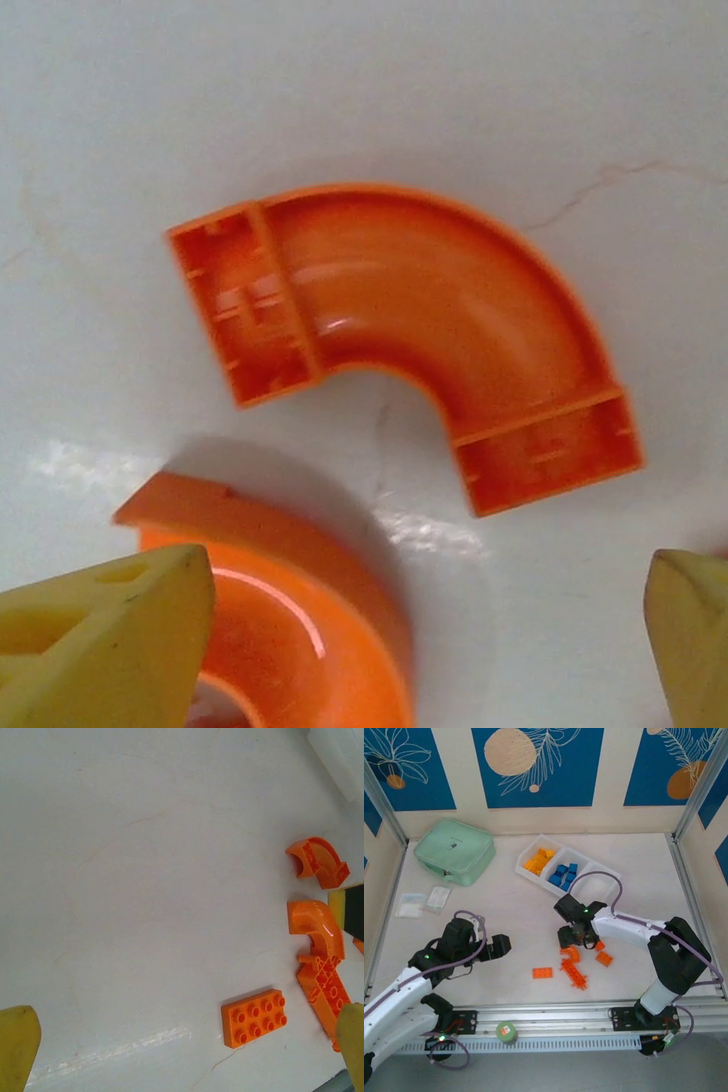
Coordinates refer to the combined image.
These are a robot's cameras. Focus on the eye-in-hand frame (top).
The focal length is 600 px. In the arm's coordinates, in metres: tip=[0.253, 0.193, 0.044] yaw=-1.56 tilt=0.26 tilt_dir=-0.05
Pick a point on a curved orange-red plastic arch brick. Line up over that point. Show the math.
Curved orange-red plastic arch brick: pixel (398, 327)
Where the gripper would land: (428, 497)
Gap right in the image: about -0.006 m
Gap up in the image: about 0.037 m
Image right, in the arm's axes = (cos(yaw), sin(yaw)) = (cos(-1.56), sin(-1.56)) = (0.011, -1.000)
Image up, in the arm's axes = (-sin(yaw), cos(yaw)) = (1.000, 0.011)
Move = gap right * image right + gap up * image up = -0.006 * (0.011, -1.000) + 0.037 * (1.000, 0.011) = (0.037, 0.006) m
Target = tip + move = (0.253, 0.193) + (0.037, 0.006) = (0.290, 0.199) m
Distance to move = sqrt(0.037^2 + 0.006^2) = 0.037 m
Lined up before moving (within 0.02 m)? 0.037 >= 0.02, so no
